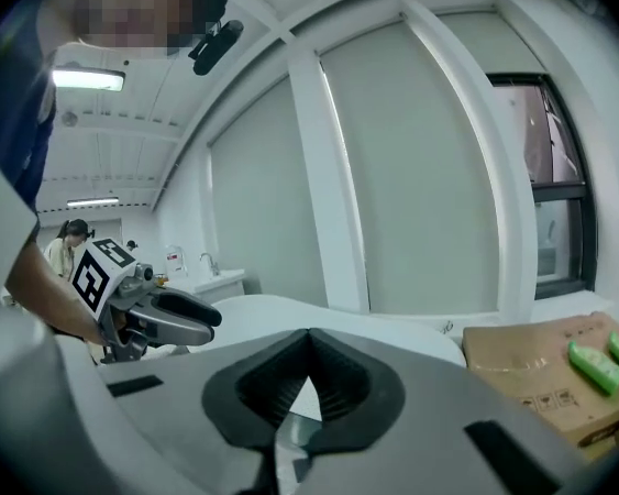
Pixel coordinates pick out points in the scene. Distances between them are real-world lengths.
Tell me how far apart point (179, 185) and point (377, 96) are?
2878mm

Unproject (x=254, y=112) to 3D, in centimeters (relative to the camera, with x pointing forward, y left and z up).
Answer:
(133.1, 55.1, 132.3)

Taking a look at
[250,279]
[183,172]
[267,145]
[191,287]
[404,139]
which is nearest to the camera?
[404,139]

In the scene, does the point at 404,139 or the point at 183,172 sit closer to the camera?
the point at 404,139

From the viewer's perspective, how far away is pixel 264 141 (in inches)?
50.81

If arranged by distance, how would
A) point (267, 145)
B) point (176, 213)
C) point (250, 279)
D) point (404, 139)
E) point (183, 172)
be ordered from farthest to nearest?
point (176, 213) → point (183, 172) → point (250, 279) → point (267, 145) → point (404, 139)

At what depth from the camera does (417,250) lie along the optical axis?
2.680 feet

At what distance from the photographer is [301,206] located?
1161 millimetres

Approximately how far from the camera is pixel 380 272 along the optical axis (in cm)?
95.2

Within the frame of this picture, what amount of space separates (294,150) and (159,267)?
508.8cm

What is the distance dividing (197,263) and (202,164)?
1.297 metres

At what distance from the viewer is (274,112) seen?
47.38 inches

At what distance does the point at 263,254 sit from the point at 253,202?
18.68 inches

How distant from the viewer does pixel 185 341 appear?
152 millimetres

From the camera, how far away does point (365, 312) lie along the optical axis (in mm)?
943

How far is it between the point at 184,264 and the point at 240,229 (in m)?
1.626

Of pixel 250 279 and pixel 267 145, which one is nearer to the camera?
pixel 267 145

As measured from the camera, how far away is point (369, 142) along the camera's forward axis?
0.866 meters

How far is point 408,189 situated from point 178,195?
3.076 m

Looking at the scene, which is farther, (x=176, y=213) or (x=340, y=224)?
(x=176, y=213)

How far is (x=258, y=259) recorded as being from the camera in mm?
1477

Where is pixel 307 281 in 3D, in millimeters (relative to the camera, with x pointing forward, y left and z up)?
(1212, 17, -247)

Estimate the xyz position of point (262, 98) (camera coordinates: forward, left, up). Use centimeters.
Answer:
(126.3, 47.1, 144.6)
